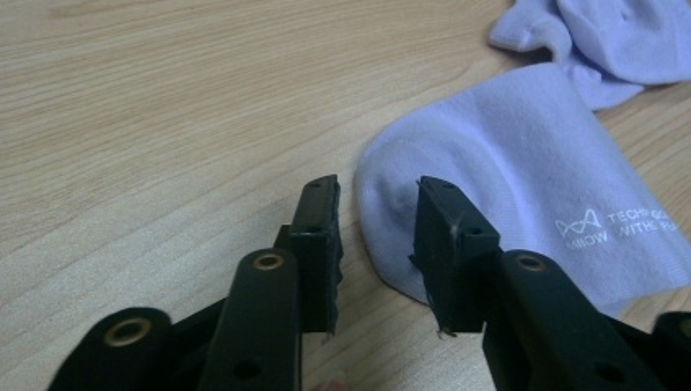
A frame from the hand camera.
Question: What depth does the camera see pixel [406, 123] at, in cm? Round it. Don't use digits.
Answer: Fourteen centimetres

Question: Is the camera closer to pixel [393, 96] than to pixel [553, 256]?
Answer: Nope

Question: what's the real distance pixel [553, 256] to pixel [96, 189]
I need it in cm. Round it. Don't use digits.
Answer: Sixteen centimetres

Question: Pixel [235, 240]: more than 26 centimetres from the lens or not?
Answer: Nope

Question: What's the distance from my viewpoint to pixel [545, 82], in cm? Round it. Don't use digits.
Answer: Fourteen centimetres

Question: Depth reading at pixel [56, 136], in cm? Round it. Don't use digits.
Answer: Twelve centimetres

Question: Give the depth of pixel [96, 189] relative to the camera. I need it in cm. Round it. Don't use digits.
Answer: Eleven centimetres

